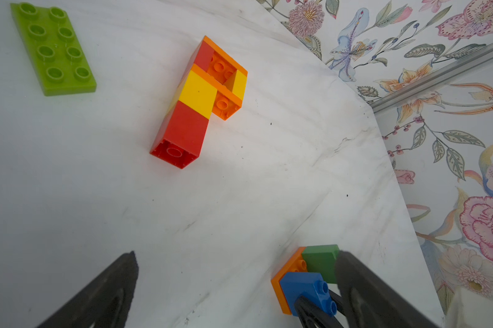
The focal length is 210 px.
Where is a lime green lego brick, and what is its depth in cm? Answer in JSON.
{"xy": [59, 63], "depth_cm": 14.8}
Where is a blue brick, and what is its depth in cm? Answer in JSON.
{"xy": [298, 284], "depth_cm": 18.1}
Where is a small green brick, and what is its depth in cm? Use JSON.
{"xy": [319, 255], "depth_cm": 21.1}
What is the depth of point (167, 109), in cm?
20.2
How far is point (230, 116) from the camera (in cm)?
25.6
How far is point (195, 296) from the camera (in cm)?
16.1
